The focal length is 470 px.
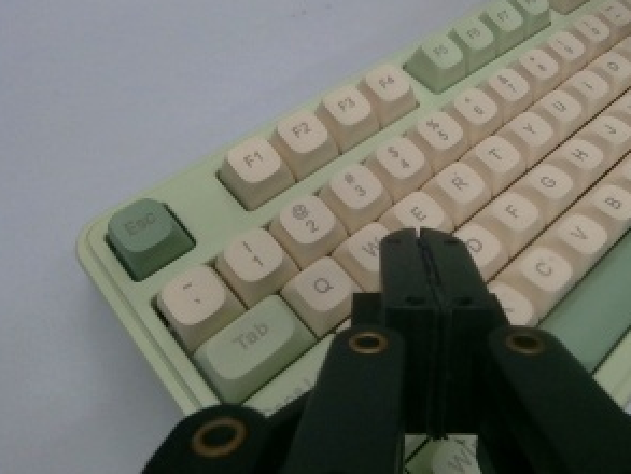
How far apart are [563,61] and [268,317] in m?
0.154

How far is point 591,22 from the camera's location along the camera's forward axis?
0.187m

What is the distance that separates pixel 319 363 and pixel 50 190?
0.141 meters

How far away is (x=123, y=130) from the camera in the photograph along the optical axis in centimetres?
21.5

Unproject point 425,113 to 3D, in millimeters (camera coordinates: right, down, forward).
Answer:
(41, -46, 170)

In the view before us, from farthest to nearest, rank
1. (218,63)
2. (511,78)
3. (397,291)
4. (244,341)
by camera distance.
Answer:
(218,63)
(511,78)
(244,341)
(397,291)

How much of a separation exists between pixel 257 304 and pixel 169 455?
0.239 ft

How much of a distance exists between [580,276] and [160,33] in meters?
0.234

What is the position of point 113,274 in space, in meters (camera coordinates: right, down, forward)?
(-0.056, 0.011, 0.139)

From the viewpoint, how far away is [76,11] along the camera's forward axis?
269 mm

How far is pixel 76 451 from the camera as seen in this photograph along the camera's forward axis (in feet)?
0.464

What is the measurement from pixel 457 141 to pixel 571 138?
47 millimetres

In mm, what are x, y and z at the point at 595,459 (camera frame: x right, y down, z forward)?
(28, 22, 44)

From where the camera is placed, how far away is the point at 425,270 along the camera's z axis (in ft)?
0.261

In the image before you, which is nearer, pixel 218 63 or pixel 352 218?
pixel 352 218

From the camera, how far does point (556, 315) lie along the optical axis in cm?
12.5

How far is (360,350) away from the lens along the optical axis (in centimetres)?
6.6

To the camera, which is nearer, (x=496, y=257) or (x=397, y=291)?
(x=397, y=291)

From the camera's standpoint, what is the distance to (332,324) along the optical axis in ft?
0.417

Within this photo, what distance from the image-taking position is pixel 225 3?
0.268m

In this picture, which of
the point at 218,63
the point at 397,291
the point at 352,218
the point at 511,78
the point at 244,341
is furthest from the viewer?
the point at 218,63

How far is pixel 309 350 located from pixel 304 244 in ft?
0.097
